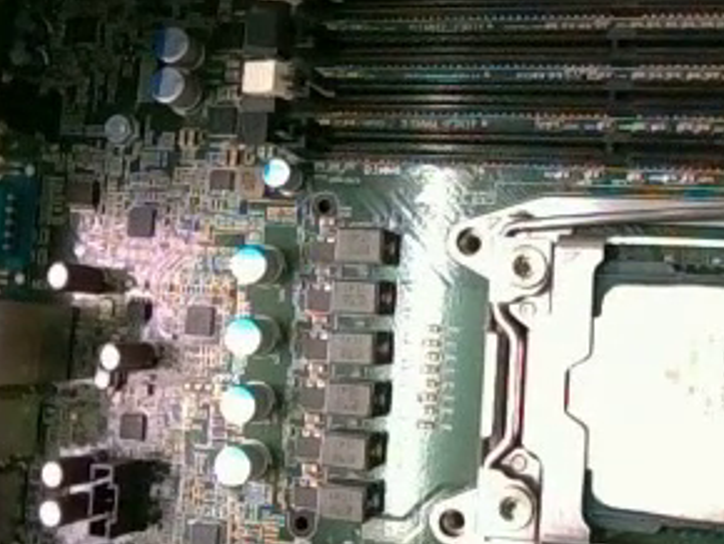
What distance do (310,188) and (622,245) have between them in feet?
0.218

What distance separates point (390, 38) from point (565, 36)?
3.6 centimetres

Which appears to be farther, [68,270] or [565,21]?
[68,270]

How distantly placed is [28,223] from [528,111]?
0.116 meters

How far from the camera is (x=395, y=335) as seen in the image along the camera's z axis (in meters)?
0.204

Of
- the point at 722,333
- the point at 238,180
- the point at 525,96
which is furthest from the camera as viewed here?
the point at 238,180

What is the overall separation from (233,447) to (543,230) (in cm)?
7.7

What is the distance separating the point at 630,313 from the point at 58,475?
0.123 metres

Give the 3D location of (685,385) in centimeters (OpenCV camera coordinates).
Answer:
(5.9, 2.1, 17.7)

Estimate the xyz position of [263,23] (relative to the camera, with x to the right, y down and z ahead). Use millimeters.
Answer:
(-20, -50, 199)

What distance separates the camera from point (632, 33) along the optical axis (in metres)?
0.188

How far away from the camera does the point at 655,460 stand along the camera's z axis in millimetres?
179

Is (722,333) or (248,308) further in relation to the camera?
(248,308)

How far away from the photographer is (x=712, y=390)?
0.176 metres

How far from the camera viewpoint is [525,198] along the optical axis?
0.196 metres

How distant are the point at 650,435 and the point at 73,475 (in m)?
0.120

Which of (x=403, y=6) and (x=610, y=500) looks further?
(x=403, y=6)

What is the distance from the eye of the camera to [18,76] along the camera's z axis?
224mm

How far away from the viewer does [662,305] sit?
0.179m

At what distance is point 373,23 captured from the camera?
208 mm

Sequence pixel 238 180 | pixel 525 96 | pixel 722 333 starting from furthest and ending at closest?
pixel 238 180, pixel 525 96, pixel 722 333

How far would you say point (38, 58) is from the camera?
23.3cm

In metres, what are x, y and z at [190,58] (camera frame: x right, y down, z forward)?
(-0.037, -0.046, 0.217)
